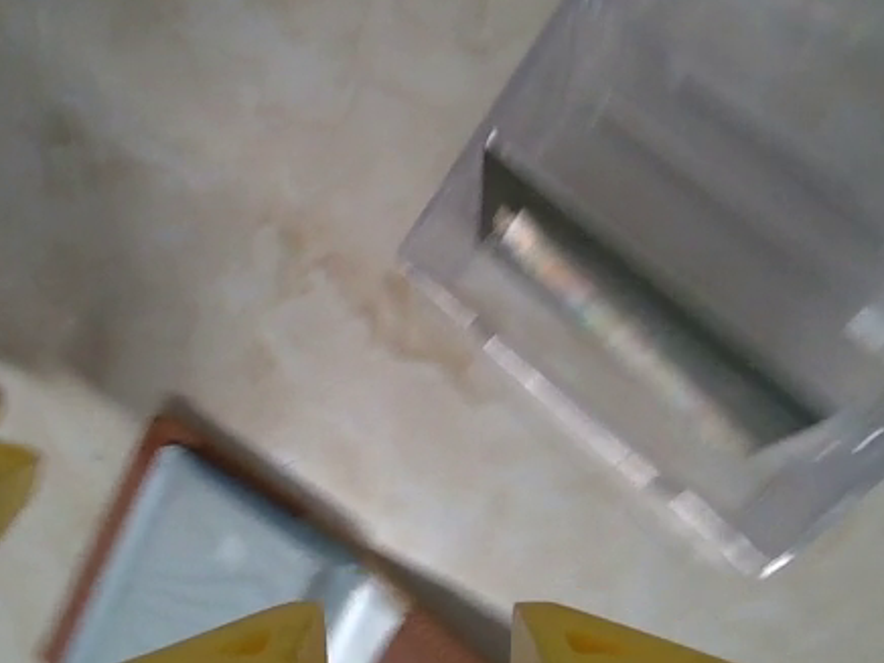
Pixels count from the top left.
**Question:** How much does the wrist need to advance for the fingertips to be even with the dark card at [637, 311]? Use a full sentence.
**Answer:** Only counting the approach direction, the dark card at [637, 311] is forward of the fingertip plane by 12.1 centimeters.

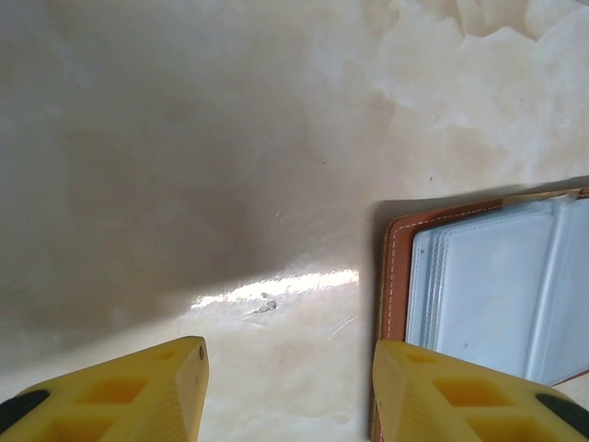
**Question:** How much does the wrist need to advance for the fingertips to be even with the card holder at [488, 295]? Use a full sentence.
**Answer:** Only counting the approach direction, the card holder at [488, 295] is forward of the fingertip plane by 4.7 centimeters.

